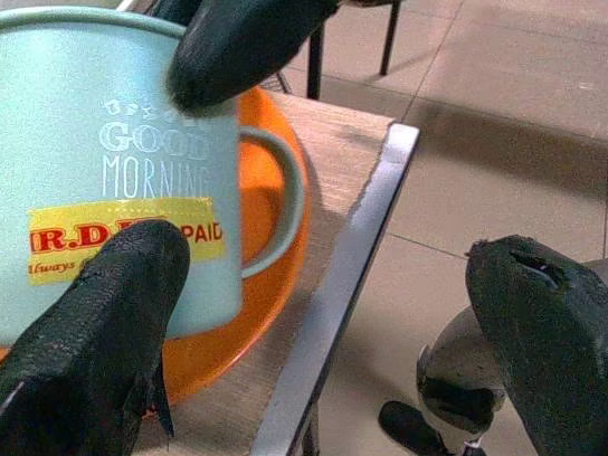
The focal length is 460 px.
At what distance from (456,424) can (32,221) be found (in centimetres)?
51.1

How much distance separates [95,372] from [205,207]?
64 mm

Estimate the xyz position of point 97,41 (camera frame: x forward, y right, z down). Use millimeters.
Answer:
(105, -49, -44)

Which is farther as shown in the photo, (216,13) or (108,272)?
(216,13)

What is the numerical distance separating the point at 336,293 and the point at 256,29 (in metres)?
0.114

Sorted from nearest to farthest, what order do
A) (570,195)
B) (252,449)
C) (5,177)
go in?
(5,177) → (252,449) → (570,195)

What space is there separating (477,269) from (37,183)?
0.100m

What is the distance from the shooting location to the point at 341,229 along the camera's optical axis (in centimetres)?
20.6

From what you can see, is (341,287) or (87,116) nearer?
(87,116)

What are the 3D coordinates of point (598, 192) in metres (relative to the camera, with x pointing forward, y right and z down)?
(1.100, 0.704, -0.085)

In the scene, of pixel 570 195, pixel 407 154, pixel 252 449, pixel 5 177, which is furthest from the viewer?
pixel 570 195

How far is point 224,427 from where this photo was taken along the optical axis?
0.531 ft

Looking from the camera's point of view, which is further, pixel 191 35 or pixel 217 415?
pixel 217 415

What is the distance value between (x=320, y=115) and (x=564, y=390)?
20.5 centimetres

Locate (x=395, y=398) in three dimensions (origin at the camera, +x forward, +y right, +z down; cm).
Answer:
(81.5, 16.1, 30.2)

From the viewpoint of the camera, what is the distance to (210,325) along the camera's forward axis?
122 mm

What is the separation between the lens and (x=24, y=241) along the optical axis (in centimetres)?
9.9

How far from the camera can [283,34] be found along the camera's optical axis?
0.356 feet

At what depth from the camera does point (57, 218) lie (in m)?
0.101

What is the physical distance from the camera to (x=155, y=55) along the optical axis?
0.359 ft

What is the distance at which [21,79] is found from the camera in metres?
0.104

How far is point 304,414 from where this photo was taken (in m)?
0.165
